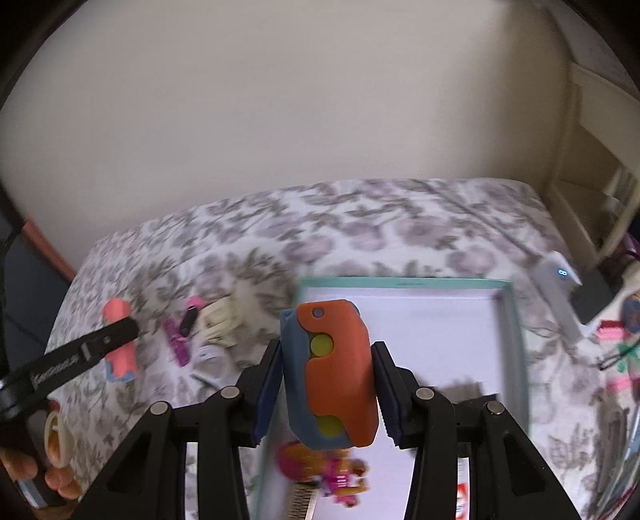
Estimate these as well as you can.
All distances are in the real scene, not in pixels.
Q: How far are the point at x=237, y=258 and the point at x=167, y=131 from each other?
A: 32.9 centimetres.
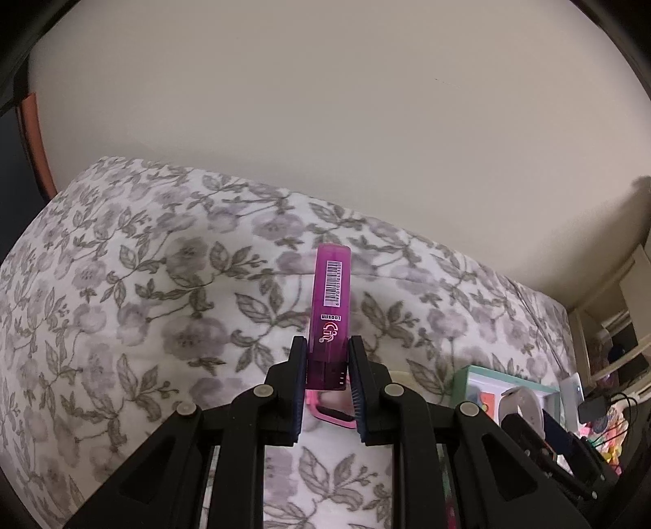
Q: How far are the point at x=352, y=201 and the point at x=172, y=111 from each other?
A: 41.0 centimetres.
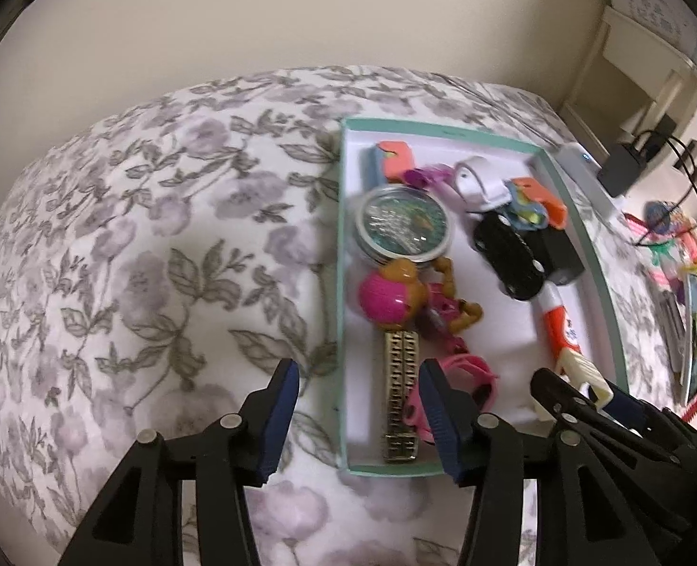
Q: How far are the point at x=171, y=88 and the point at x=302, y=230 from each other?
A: 45.1 centimetres.
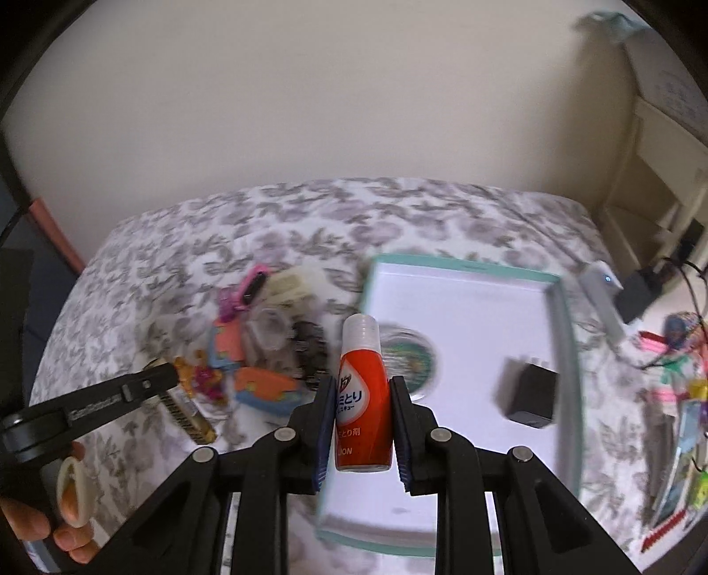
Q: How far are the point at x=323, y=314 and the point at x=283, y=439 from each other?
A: 23.7 centimetres.
